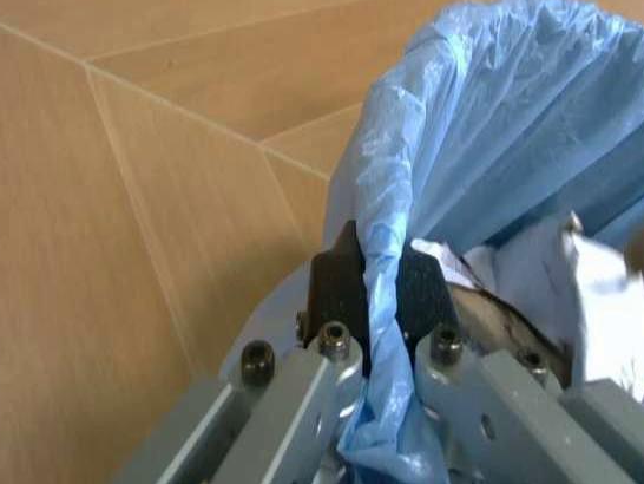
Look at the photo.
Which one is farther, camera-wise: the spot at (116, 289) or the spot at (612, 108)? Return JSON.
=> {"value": "spot at (116, 289)"}
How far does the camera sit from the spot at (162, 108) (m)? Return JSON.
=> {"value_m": 0.44}
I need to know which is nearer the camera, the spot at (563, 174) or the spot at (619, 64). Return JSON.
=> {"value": "spot at (619, 64)"}
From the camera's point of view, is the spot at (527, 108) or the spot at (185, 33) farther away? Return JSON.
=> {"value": "spot at (185, 33)"}
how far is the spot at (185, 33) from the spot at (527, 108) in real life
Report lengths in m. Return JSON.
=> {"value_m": 0.44}
